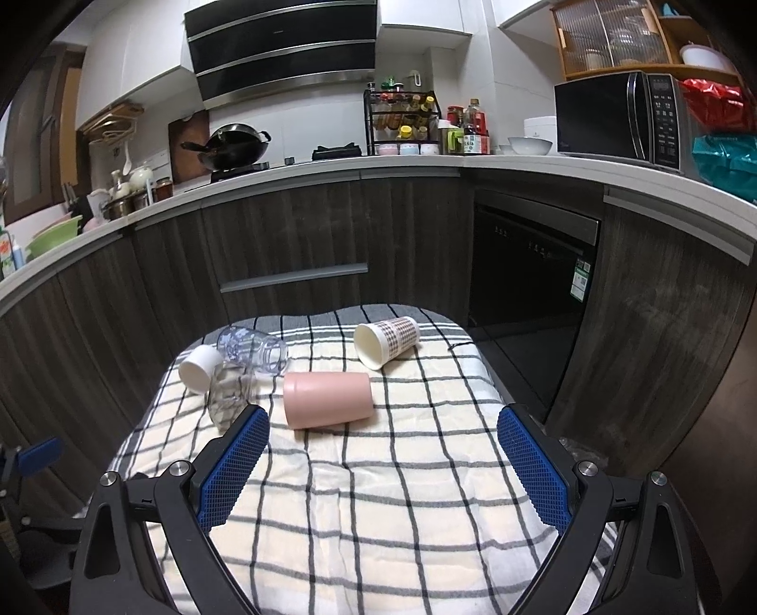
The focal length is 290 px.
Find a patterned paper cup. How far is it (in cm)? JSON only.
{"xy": [384, 340], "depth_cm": 43.9}
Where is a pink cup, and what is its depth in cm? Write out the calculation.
Position in the image: (316, 398)
Endpoints: (284, 401), (371, 393)
Size in the image = √((371 - 284)² + (401 - 393)²) = 87 px
True size ≈ 10.8 cm
Distance = focal length × true size / size in the image = 290 × 10.8 / 87 = 36.0 cm
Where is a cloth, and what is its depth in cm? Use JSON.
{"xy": [406, 509], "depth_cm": 25.9}
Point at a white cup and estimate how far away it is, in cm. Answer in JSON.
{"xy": [195, 370], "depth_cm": 39.6}
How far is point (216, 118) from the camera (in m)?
1.116
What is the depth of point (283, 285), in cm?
107.7
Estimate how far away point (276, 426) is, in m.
0.368
